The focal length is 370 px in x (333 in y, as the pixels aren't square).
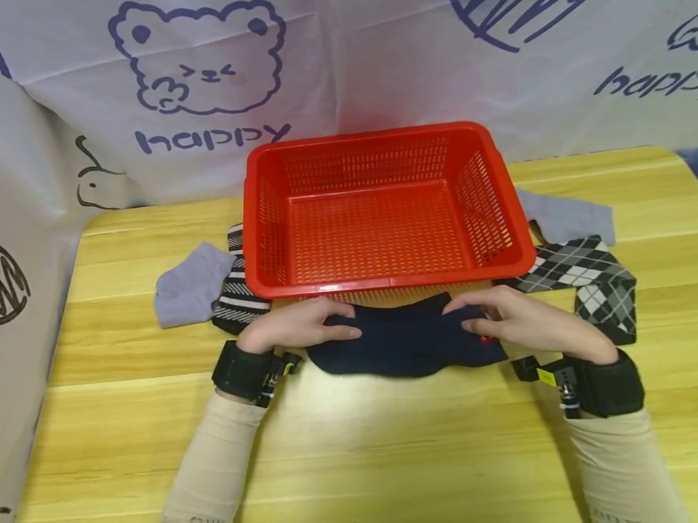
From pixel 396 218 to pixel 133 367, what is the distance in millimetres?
464

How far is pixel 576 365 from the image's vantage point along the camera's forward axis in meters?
0.370

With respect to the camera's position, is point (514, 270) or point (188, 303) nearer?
point (514, 270)

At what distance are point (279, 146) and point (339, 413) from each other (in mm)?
420

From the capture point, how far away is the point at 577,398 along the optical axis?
379mm

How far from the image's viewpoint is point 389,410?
0.470m

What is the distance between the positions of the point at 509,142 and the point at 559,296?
271mm

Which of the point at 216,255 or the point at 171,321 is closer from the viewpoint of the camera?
the point at 171,321

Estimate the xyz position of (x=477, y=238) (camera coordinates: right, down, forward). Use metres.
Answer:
(0.183, -0.037, 0.539)

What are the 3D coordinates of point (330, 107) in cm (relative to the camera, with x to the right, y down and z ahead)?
(-2.6, -22.7, 48.5)

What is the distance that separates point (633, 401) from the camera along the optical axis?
0.353 meters

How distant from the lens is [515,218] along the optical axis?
471 millimetres

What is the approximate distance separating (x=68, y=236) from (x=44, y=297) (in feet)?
0.436

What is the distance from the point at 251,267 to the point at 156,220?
287 millimetres

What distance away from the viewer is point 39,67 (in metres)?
0.351

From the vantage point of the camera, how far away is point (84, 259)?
0.569 m

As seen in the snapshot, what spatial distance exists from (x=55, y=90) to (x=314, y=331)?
16.21 inches

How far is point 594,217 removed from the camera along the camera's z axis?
58.5cm

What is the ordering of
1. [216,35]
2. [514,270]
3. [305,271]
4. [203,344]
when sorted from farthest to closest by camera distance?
[305,271]
[203,344]
[514,270]
[216,35]

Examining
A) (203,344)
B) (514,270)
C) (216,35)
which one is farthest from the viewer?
(203,344)

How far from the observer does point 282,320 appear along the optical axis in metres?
0.399

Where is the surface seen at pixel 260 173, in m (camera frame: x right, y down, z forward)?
(-0.130, -0.142, 0.525)

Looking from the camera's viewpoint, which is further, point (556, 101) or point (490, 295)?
point (556, 101)
